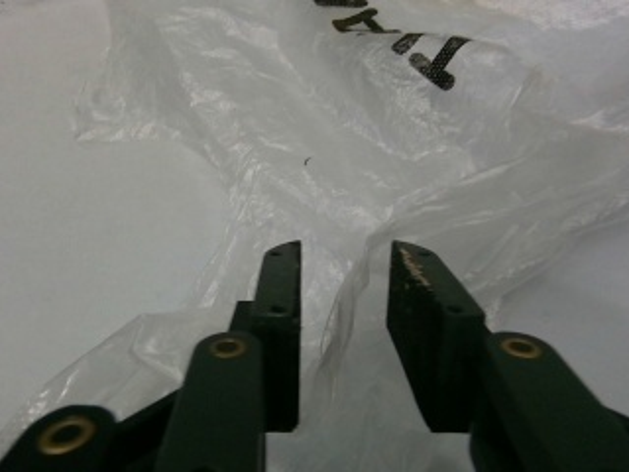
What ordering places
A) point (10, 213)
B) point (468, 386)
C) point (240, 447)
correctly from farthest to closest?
point (10, 213), point (468, 386), point (240, 447)

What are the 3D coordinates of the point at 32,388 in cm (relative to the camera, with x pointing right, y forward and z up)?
(-8.5, 12.6, -4.6)

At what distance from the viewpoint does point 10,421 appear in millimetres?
111

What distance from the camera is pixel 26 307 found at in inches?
6.03

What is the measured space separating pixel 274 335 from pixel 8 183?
0.174 metres

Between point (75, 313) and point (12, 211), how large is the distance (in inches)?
2.46

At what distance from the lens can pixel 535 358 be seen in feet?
0.213

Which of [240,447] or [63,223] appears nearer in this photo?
[240,447]

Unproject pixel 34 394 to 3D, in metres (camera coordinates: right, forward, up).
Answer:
(-0.082, 0.123, -0.047)

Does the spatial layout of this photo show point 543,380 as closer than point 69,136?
Yes

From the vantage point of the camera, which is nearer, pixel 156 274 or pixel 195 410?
pixel 195 410

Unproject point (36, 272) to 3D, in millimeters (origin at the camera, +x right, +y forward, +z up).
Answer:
(-106, 160, -14)

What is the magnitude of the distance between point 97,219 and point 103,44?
0.107 metres

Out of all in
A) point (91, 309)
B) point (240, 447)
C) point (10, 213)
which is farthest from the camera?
point (10, 213)

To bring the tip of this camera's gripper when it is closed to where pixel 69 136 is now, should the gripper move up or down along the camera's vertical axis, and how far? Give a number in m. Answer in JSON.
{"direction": "up", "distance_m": 0.052}

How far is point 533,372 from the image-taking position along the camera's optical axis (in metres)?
0.062

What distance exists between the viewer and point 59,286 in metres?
0.155

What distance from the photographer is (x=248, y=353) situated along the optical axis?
0.065 meters

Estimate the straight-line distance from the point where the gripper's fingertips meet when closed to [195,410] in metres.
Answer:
0.064

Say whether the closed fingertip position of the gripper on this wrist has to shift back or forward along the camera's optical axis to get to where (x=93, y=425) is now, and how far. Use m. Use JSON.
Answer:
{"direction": "back", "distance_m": 0.057}

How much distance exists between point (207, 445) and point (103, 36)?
234mm

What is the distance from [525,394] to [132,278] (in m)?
0.130

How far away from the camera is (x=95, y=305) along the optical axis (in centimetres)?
14.9

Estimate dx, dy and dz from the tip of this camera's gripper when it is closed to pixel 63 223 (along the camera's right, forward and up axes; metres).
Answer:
(-0.107, 0.056, 0.012)

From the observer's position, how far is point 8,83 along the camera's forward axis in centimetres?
21.5

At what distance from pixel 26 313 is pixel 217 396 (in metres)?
0.132

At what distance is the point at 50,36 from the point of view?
0.227 metres
